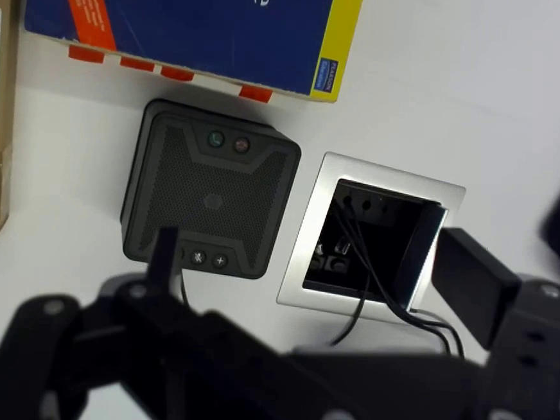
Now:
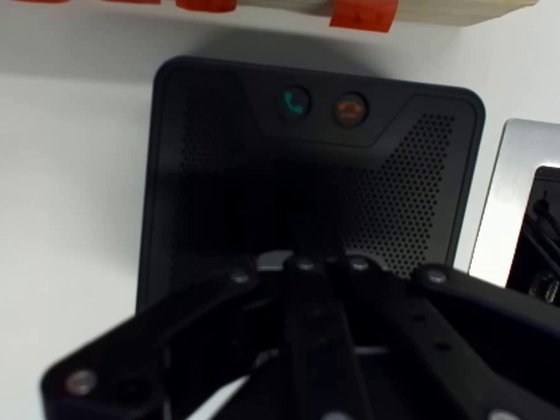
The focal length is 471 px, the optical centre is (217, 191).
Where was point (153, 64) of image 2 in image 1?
[143, 100]
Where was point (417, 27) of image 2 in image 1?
[285, 98]
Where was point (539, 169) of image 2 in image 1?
[339, 179]
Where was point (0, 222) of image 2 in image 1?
[34, 177]
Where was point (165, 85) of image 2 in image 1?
[153, 121]
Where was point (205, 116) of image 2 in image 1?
[174, 141]
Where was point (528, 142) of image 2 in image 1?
[335, 164]
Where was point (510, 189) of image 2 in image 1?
[324, 189]
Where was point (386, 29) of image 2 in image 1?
[266, 101]
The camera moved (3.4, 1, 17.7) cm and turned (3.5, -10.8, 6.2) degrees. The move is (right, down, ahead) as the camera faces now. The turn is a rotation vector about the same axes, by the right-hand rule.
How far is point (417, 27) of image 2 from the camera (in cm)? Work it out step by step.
In image 1: (285, 98)
Lens distortion: small
With the camera's turn undone = (285, 98) rotated by (-3.5, 10.8, -6.2) degrees = (368, 112)
Disparity in y = 112 - 27 = 85 px
Pixels from centre = 112 - 191 = -79 px
Depth = (focal length * move down - pixels from centre * move ahead) / disparity = (471 * 1 - (-79) * 17.7) / 85 = (471 - (-1398.3)) / 85 = 1869.3 / 85 = 22.0 cm
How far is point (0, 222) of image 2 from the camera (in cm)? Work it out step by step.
In image 1: (34, 177)
Lens distortion: small
With the camera's turn undone = (34, 177) rotated by (-3.5, 10.8, -6.2) degrees = (131, 220)
Disparity in x = 131 - 0 = 131 px
Pixels from centre = 131 - 217 = -86 px
Depth = (focal length * move right - pixels from centre * move ahead) / disparity = (471 * 3.4 - (-86) * 17.7) / 131 = (1601.4 - (-1522.2)) / 131 = 3123.6 / 131 = 23.8 cm
